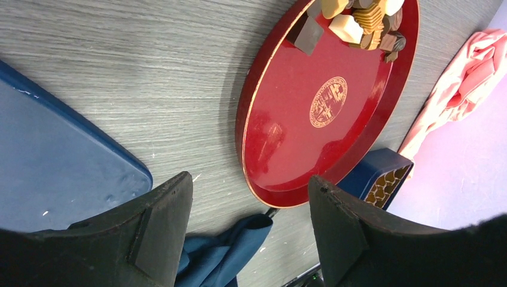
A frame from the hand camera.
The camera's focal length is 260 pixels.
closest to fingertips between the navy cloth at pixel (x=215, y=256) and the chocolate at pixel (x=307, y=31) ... The chocolate.
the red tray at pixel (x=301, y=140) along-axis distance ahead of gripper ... 5.6 in.
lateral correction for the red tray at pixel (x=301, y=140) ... Right.
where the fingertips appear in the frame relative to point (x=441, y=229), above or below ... Above.
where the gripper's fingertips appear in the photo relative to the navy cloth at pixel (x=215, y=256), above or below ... Above.
